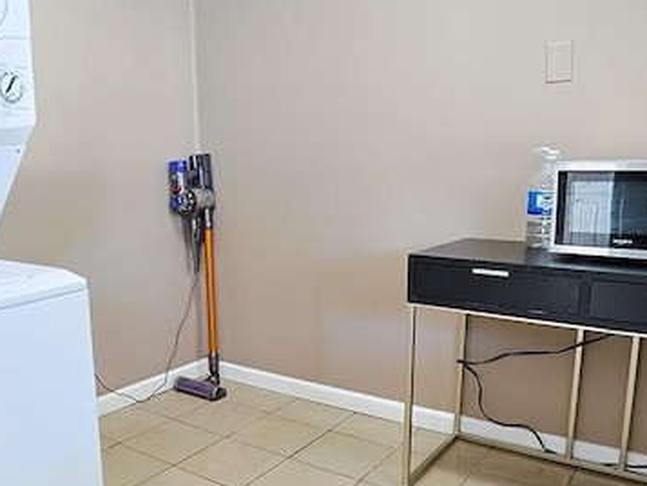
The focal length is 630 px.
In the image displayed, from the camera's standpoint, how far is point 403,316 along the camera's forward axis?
2.67 m

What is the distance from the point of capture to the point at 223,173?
10.1 ft

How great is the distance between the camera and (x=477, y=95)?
2414 millimetres

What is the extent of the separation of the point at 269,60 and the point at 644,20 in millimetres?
1434

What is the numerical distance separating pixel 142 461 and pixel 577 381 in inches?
63.3

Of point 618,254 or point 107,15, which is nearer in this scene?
point 618,254

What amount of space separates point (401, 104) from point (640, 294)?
1177 mm

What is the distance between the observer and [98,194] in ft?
8.64

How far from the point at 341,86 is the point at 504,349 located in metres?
1.24

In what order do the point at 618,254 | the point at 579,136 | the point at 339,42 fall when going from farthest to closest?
the point at 339,42
the point at 579,136
the point at 618,254

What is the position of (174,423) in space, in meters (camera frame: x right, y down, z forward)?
(-0.65, 0.79, 2.67)

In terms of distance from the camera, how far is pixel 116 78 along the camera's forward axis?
2.68 m

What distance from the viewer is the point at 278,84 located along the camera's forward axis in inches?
112

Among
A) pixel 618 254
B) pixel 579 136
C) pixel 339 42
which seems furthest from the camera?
pixel 339 42

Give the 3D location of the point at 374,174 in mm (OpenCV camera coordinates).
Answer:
(199, -277, 2662)

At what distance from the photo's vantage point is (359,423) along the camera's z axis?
2.73 m

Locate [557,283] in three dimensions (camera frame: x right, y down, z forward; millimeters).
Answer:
(651, 119, 1872)

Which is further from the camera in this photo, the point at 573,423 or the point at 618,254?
the point at 573,423

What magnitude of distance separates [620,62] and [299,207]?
133cm

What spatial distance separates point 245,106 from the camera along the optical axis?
2.95 meters

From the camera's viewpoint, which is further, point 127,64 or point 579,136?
point 127,64

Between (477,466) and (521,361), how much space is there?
0.42m

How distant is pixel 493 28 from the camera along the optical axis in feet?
7.75
